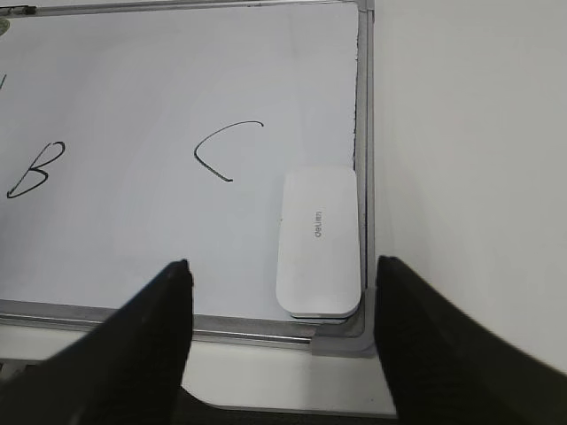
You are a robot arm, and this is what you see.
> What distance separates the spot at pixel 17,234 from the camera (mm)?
Approx. 408 millimeters.
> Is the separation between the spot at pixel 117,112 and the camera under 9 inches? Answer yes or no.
No.
